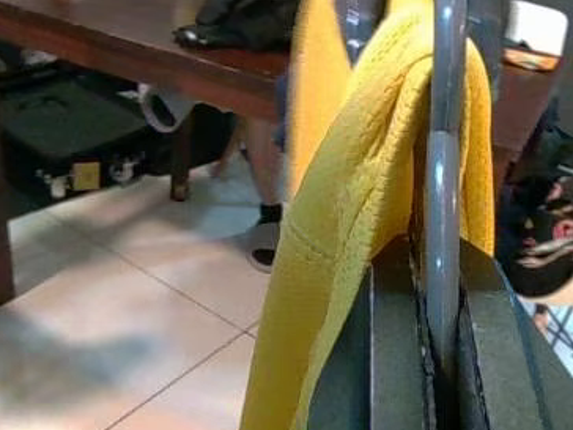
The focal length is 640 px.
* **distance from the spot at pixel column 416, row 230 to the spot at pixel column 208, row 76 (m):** 0.88
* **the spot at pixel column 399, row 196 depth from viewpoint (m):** 0.10
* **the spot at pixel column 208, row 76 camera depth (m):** 0.94
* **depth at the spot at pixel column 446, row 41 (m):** 0.09
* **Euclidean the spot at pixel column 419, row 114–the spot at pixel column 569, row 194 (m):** 0.92
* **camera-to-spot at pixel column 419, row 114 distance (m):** 0.09
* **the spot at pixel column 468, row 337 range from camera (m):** 0.08
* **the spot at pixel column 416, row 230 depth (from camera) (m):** 0.09
